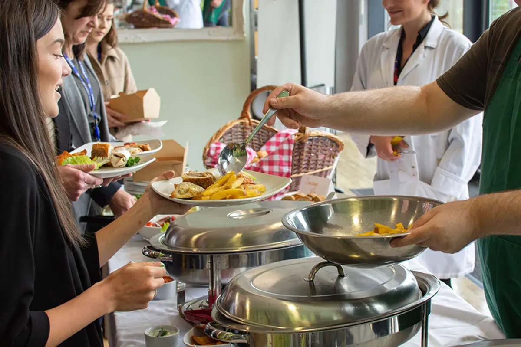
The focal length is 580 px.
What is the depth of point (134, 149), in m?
2.016
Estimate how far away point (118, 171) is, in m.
1.669
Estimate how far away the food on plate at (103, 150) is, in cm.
182.7
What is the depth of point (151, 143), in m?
1.998
